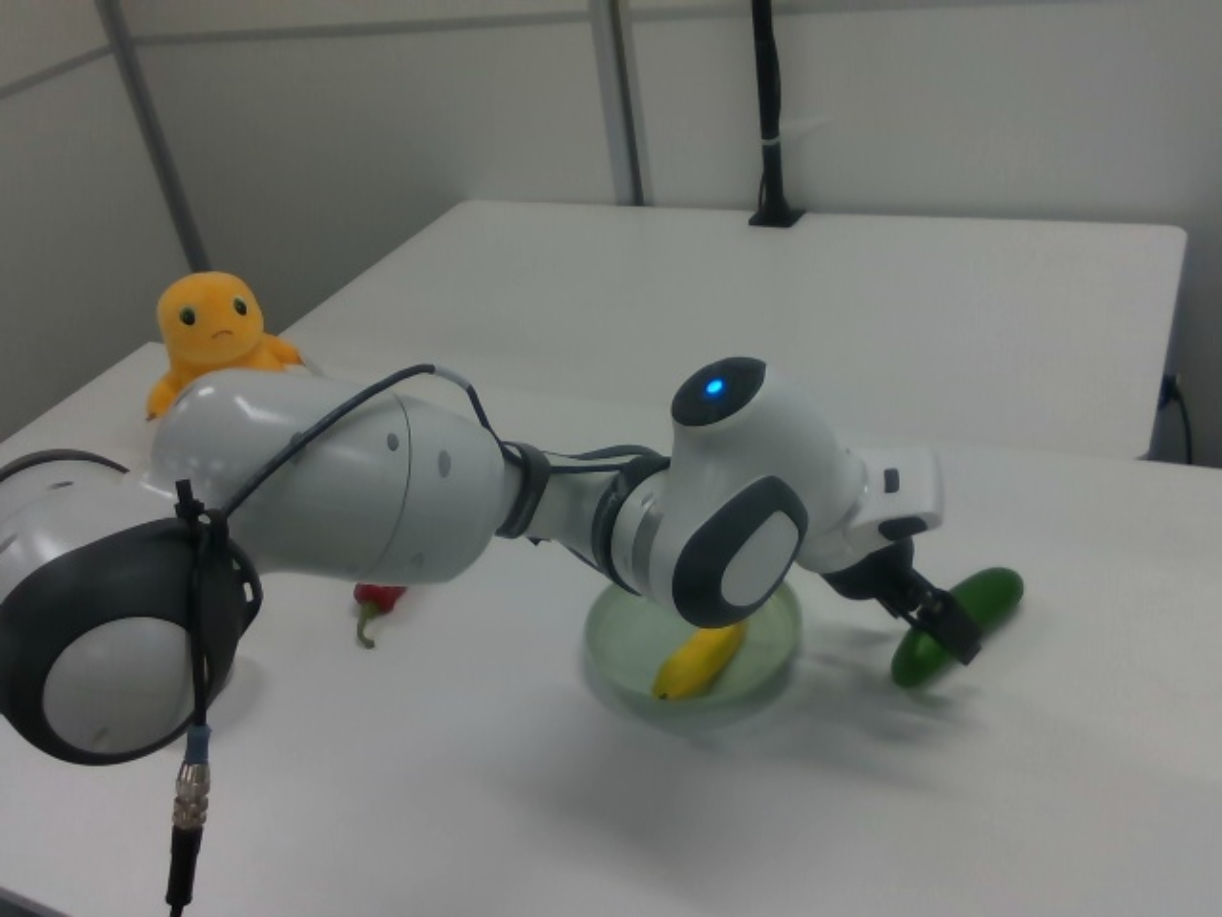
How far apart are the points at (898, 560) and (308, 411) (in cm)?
47.5
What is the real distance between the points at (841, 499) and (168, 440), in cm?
44.7
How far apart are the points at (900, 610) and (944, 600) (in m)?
0.048
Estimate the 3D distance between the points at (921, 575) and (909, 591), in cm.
2.7
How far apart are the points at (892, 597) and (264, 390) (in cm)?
52.7
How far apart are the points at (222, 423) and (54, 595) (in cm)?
11.4
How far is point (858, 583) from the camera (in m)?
0.870
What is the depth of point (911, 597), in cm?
88.7
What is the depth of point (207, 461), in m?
0.563
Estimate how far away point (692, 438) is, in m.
0.759
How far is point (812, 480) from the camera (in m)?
0.786
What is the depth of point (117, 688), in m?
0.497
